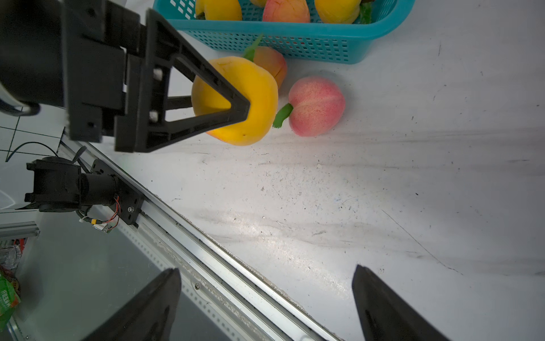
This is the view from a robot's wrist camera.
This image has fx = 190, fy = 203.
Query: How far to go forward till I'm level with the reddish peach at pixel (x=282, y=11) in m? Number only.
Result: 0.255
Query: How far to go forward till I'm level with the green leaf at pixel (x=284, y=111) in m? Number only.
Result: 0.188
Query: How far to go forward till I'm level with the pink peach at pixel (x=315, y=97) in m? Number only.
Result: 0.180
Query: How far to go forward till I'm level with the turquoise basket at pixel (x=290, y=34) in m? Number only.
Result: 0.184
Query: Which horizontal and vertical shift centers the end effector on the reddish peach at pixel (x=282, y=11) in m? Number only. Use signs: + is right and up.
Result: (0.020, 0.152)
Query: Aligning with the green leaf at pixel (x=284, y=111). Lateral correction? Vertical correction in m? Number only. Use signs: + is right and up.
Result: (0.022, 0.041)
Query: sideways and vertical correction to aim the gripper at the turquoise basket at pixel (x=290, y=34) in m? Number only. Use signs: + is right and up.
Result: (0.025, 0.118)
